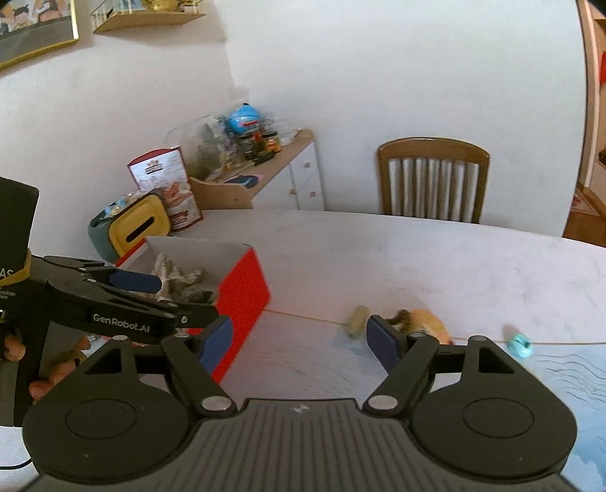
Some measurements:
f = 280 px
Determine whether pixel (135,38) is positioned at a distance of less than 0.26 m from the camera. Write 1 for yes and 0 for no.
0

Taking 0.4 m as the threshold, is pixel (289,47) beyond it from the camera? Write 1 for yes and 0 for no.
1

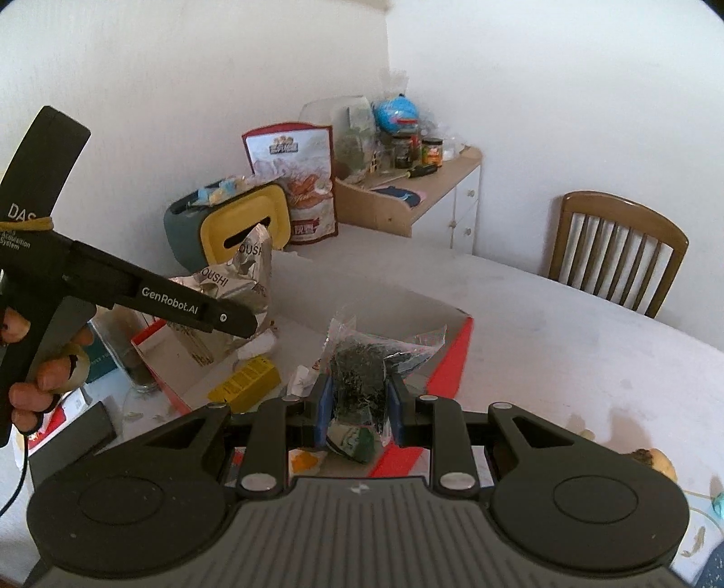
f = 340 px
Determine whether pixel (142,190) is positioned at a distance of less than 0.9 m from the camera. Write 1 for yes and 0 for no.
1

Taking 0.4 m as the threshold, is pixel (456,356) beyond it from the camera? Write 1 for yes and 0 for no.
0

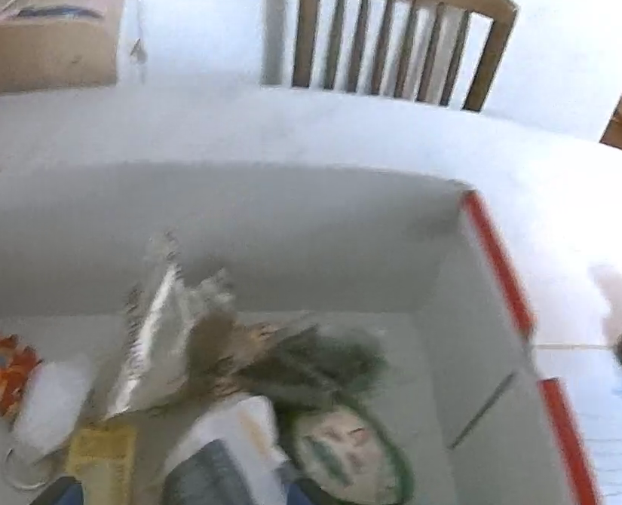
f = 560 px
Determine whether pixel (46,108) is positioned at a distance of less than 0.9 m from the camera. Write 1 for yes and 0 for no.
1

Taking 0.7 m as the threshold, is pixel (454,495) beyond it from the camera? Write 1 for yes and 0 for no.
0

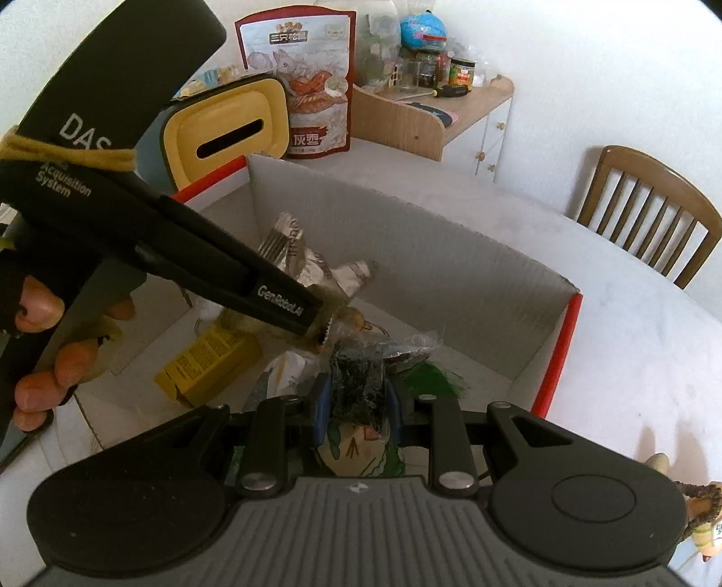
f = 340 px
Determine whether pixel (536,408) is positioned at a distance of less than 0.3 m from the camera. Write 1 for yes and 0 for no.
1

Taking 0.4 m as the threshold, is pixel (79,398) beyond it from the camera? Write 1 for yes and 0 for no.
0

